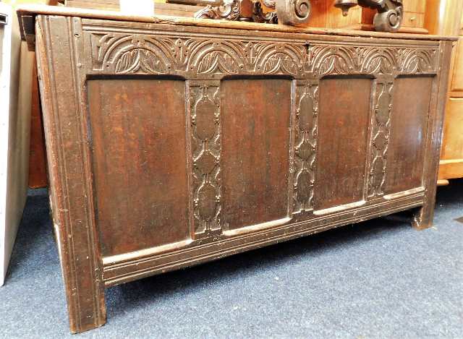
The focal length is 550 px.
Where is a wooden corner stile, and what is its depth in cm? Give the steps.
Pixel: (70, 172)
Endpoints: (51, 18), (87, 328)
Apparent span = √((87 − 51)² + (328 − 18)²) = 312 px
Physical span ≈ 75.2 cm
Distance from the camera = focal length × physical span / apparent span = 550 × 75.2 / 312 = 132.6 cm
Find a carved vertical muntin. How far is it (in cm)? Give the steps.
Pixel: (205, 155)
Endpoints: (203, 80), (206, 236)
Apparent span = √((206 − 203)² + (236 − 80)²) = 156 px
Physical span ≈ 42.1 cm
Distance from the camera = focal length × physical span / apparent span = 550 × 42.1 / 156 = 148.4 cm
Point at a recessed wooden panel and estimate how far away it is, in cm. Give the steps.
Pixel: (139, 162)
Endpoints: (136, 80), (142, 248)
Apparent span = √((142 − 136)² + (248 − 80)²) = 168 px
Physical span ≈ 42.9 cm
Distance from the camera = focal length × physical span / apparent span = 550 × 42.9 / 168 = 140.4 cm
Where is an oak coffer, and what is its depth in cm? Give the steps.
Pixel: (225, 136)
Endpoints: (48, 160), (442, 110)
Apparent span = √((442 − 48)² + (160 − 110)²) = 397 px
Physical span ≈ 107.3 cm
Distance from the camera = focal length × physical span / apparent span = 550 × 107.3 / 397 = 148.7 cm
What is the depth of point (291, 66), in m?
1.539
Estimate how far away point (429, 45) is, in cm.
179.3
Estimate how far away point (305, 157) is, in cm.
163.7
